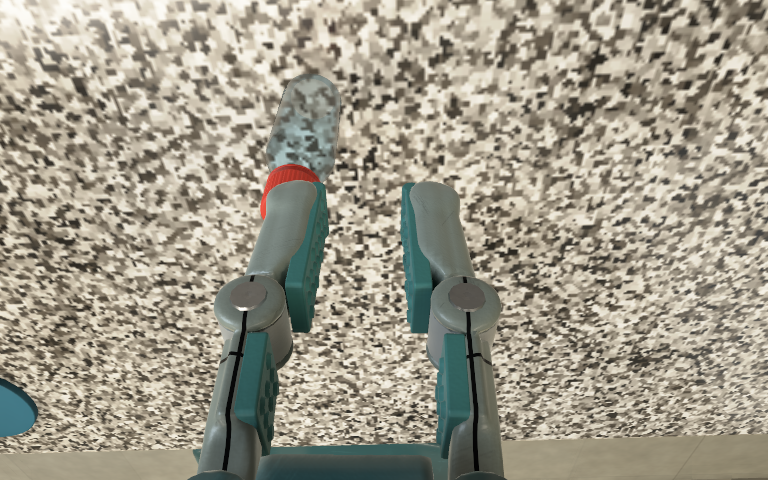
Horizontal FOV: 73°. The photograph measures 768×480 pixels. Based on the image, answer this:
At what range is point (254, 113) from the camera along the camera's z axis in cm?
27.3

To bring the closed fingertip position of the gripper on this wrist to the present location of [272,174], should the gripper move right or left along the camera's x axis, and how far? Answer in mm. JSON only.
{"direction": "left", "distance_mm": 39}

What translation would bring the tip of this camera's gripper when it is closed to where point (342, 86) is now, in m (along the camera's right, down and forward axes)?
(-0.016, -0.077, 0.144)

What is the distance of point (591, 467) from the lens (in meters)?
2.39

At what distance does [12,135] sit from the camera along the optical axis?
280 mm

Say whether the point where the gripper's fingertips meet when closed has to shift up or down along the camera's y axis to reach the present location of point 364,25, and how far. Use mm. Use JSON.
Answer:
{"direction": "up", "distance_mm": 100}

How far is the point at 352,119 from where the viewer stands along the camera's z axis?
0.905 ft

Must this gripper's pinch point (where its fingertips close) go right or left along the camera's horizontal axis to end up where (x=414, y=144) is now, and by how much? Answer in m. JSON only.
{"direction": "right", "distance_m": 0.022}

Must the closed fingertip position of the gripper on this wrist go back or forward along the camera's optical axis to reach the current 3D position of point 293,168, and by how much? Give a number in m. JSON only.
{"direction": "forward", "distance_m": 0.082}

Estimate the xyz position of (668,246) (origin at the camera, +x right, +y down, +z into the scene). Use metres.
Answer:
(0.184, 0.004, 0.338)

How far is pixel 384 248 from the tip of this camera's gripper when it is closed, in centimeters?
21.6

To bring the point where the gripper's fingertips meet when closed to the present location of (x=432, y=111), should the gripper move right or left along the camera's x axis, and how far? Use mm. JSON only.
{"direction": "right", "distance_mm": 30}

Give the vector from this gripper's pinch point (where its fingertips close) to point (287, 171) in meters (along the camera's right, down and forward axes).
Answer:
(-0.032, -0.025, 0.079)

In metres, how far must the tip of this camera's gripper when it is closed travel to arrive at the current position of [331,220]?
0.20

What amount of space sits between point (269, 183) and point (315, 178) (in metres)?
0.02

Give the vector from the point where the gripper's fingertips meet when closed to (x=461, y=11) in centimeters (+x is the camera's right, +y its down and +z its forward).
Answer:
(4.1, -10.5, 12.0)

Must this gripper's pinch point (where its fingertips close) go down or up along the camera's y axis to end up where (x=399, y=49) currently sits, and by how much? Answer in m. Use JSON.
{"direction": "up", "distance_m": 0.091}

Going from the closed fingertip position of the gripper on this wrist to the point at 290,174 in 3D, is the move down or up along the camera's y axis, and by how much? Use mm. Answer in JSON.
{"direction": "up", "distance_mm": 24}
